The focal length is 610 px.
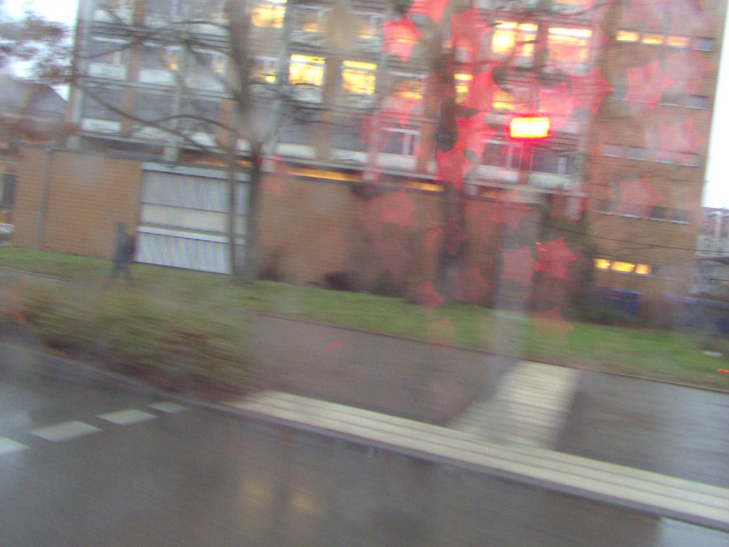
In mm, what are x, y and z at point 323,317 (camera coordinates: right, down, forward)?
(-917, 965, 13999)

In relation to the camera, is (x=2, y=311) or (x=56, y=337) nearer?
(x=56, y=337)

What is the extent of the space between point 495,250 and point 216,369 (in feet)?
71.5

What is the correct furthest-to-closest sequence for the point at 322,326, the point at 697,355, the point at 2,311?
the point at 697,355, the point at 322,326, the point at 2,311

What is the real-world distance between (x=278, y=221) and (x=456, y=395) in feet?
70.9

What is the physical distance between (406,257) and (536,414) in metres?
20.6

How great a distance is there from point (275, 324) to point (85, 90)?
17.7ft

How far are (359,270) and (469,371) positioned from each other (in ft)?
55.4

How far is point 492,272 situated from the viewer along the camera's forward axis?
27249 mm

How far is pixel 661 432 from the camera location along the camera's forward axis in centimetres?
724

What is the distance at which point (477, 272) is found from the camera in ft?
89.5

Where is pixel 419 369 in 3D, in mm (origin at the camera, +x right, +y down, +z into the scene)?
(880, 1446, 9565)

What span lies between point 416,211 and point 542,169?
2206 centimetres

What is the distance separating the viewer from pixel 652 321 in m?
22.3

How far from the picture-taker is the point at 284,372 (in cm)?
840

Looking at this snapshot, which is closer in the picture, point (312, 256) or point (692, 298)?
point (692, 298)

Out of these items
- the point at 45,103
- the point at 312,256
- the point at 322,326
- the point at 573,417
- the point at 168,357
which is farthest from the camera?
the point at 312,256

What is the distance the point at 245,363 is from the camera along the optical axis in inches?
306

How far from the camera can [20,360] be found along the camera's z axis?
7496mm

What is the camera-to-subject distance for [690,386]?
10.3m

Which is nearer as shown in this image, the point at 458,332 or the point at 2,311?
the point at 2,311

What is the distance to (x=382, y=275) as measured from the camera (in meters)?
27.9

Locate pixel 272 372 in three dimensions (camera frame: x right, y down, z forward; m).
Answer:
(-1.21, 1.26, 8.13)
